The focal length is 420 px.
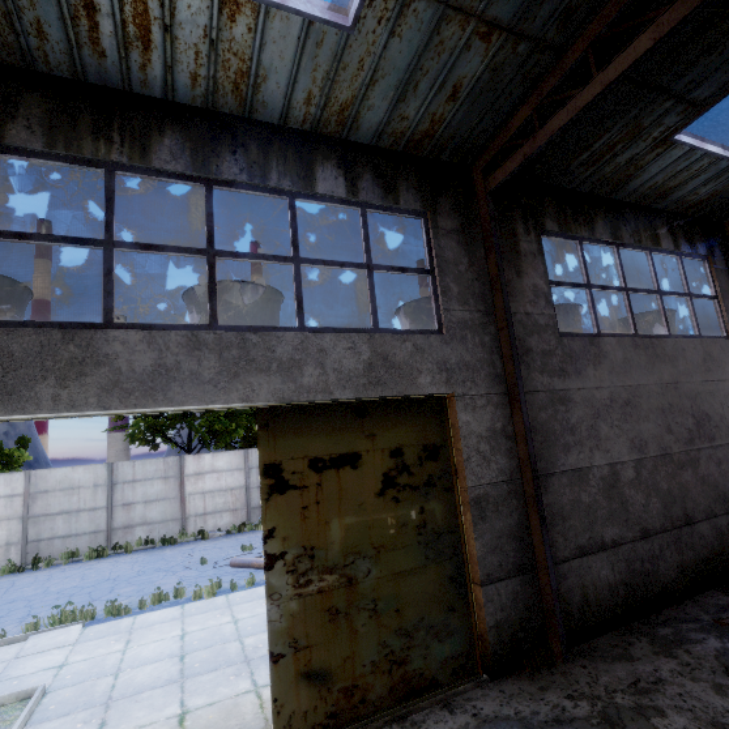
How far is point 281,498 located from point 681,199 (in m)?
10.6

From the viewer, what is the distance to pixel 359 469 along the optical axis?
18.6ft

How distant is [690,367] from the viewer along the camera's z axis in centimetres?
870

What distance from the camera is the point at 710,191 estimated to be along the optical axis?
913 cm

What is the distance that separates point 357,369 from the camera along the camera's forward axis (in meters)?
5.72

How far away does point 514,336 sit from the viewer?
663 cm

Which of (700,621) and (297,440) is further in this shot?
(700,621)

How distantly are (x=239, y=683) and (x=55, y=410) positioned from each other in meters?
5.01

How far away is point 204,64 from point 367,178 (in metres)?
2.52

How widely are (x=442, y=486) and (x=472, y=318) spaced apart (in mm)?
2674

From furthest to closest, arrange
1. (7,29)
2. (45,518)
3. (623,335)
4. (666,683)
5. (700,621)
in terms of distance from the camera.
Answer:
(45,518) > (623,335) > (700,621) > (666,683) > (7,29)

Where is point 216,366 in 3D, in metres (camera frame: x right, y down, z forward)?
(-1.76, 0.03, 5.02)

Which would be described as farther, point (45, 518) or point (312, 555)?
point (45, 518)

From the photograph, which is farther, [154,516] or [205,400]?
[154,516]

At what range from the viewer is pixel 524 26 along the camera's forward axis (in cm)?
516

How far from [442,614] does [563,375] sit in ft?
14.2

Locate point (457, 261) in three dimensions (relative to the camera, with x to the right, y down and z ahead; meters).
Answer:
(1.54, -1.67, 6.83)

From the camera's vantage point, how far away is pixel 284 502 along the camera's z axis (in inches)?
205

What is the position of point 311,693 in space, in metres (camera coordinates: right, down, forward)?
(-0.61, 3.83, 4.86)

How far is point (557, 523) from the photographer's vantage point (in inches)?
255

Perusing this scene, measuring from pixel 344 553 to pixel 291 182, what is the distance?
509cm

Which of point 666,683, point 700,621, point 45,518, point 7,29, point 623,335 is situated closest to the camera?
point 7,29

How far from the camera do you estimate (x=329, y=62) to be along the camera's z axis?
17.4 ft
